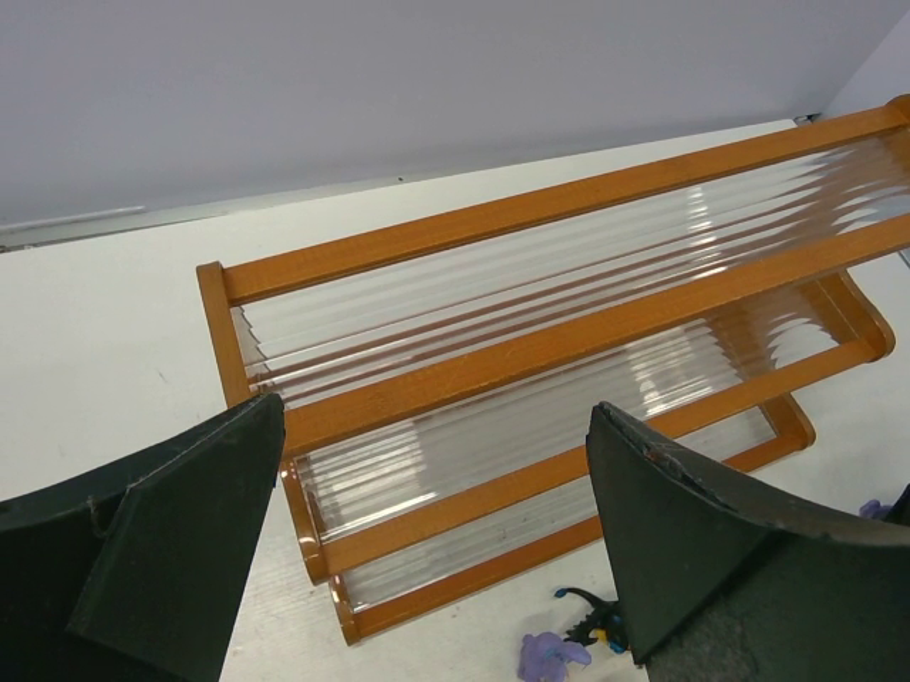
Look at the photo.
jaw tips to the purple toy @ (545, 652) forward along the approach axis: 0.009 metres
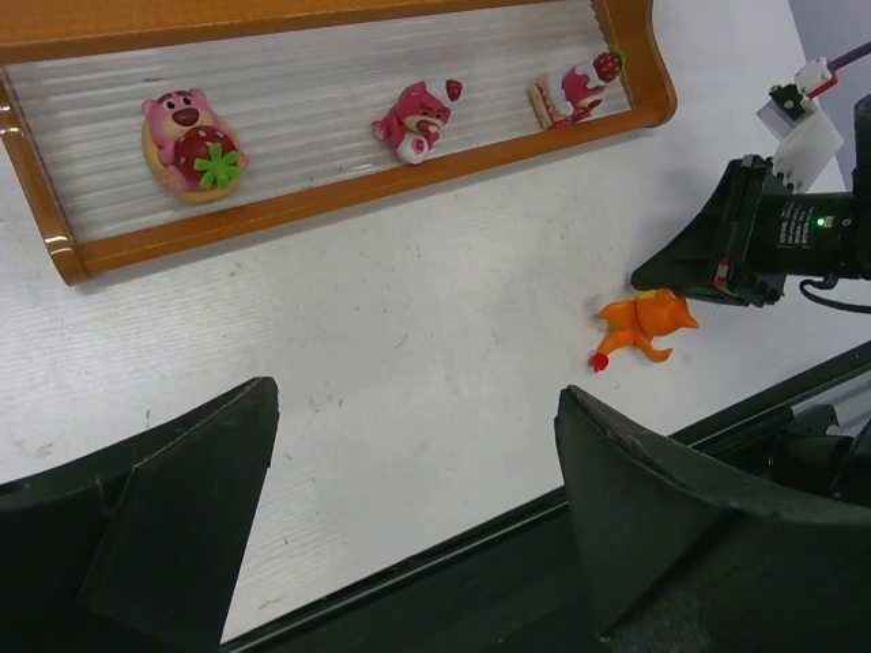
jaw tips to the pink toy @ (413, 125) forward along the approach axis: 0.251 metres
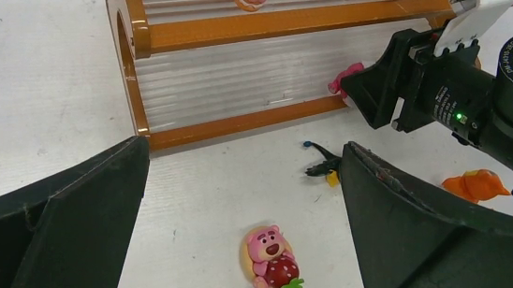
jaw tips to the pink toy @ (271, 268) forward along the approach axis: 0.016 metres
